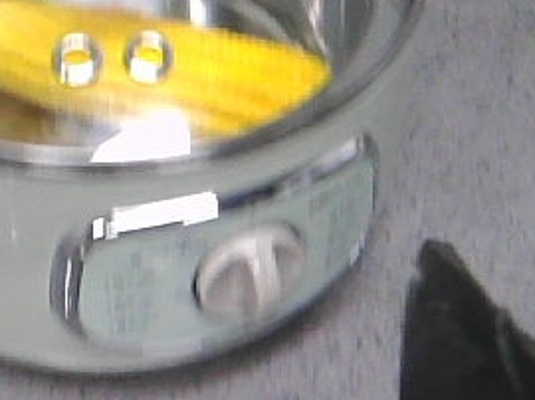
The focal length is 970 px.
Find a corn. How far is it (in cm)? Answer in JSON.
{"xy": [115, 66], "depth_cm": 37.8}
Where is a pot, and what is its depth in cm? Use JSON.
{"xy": [60, 240], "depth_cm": 29.9}
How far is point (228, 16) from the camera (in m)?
0.44
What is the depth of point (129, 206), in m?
0.29
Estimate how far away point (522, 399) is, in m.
0.09
